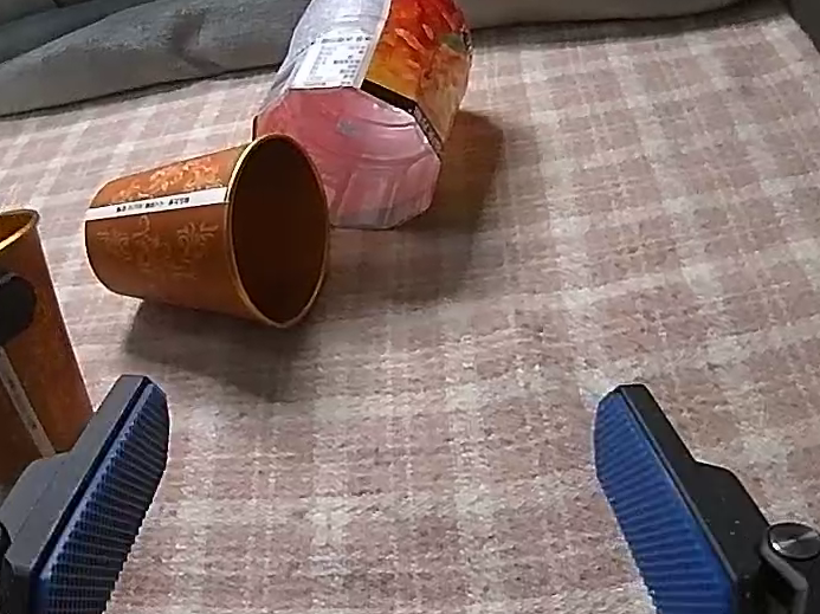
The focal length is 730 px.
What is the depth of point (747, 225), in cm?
27.0
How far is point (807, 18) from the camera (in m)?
0.45
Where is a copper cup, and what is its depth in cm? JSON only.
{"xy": [228, 232], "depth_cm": 24.4}
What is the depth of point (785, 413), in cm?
20.4
